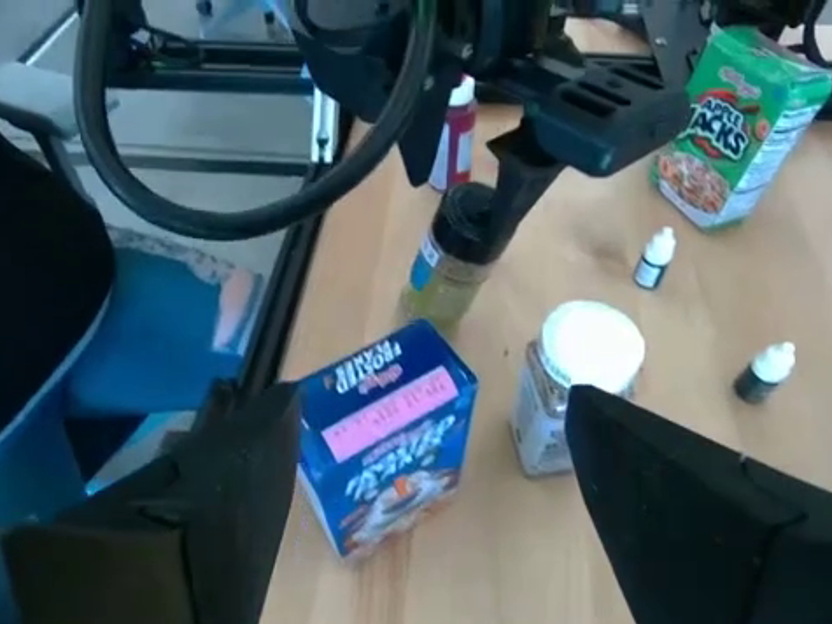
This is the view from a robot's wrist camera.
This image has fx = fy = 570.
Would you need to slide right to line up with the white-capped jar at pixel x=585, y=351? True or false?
True.
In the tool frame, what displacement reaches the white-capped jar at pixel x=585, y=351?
Right: 7.7 cm, then down: 4.8 cm, then forward: 13.3 cm.
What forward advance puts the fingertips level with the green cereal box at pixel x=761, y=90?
29.8 cm.
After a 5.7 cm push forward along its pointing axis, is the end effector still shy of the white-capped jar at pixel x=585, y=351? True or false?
True.
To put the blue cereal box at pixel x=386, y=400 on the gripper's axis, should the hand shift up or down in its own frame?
Down.
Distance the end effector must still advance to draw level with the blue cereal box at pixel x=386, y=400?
9.4 cm.
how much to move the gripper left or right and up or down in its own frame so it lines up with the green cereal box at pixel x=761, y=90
Right: 23.2 cm, then up: 6.3 cm.
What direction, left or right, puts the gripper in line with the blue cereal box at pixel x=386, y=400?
Left.
